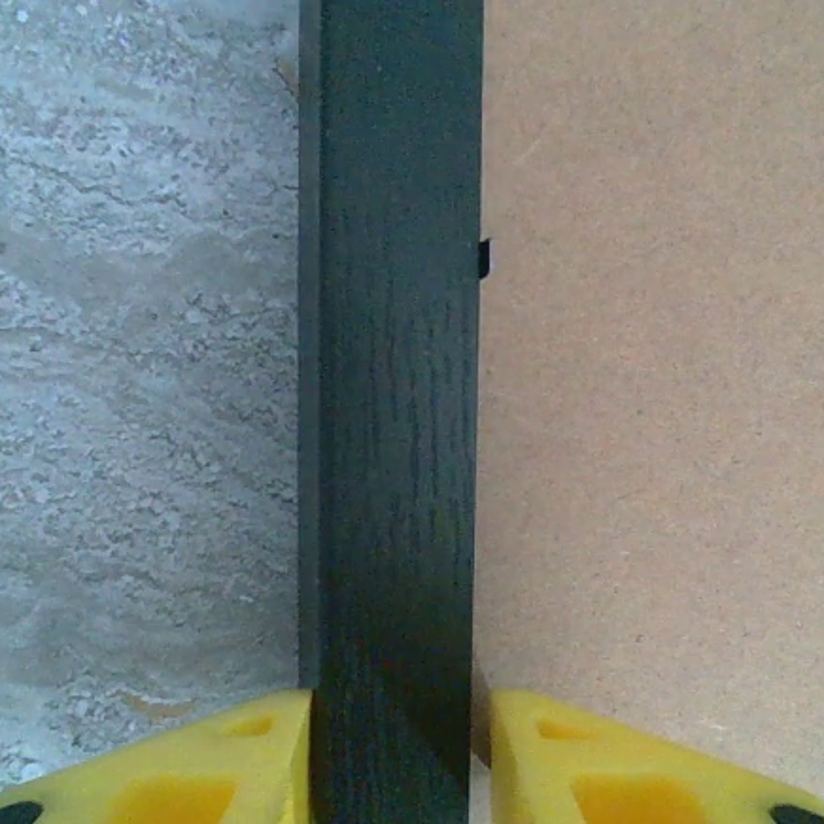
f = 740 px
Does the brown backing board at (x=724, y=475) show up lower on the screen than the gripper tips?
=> no
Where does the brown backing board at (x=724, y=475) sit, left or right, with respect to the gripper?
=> right
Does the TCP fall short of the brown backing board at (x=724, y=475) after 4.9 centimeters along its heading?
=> no
